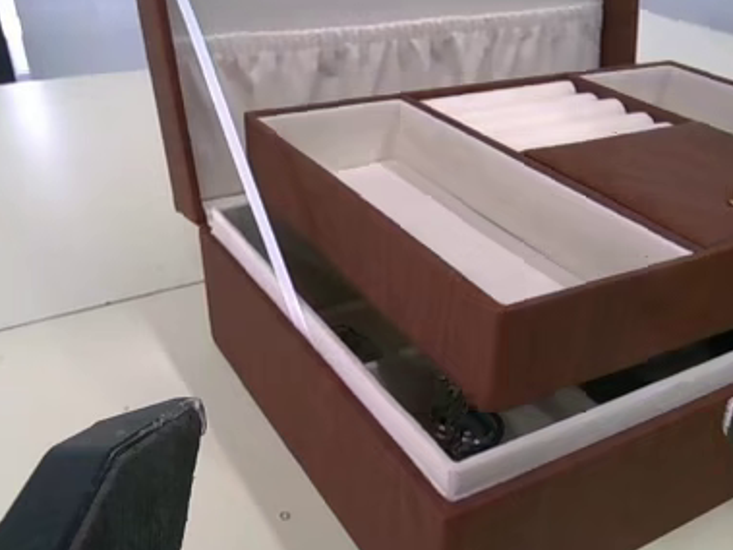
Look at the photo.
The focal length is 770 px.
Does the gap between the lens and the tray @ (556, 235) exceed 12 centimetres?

Yes

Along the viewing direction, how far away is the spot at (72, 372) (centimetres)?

Approx. 30.0 centimetres

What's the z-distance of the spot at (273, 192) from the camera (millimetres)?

Approx. 263 millimetres

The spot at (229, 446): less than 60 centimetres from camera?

Yes

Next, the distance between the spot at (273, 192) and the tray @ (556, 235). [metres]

Approx. 0.095 metres

